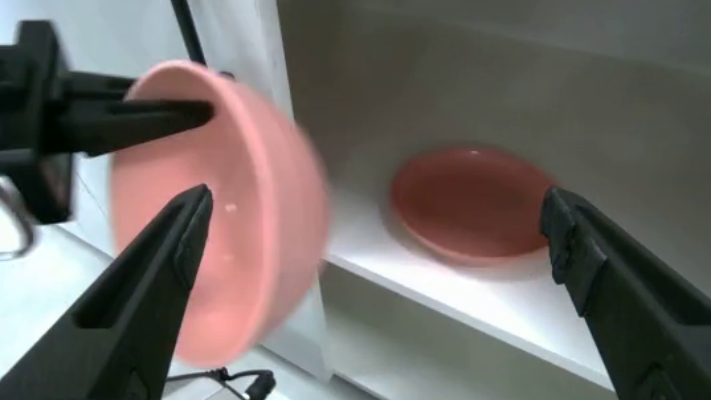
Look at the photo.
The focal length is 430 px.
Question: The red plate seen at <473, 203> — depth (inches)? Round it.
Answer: 16

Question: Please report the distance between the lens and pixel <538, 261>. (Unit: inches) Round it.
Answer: 14

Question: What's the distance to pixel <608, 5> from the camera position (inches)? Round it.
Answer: 22

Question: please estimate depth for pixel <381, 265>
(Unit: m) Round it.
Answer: 0.38

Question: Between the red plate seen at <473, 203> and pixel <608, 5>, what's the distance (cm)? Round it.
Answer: 36

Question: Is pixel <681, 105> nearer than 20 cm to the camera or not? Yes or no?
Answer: no

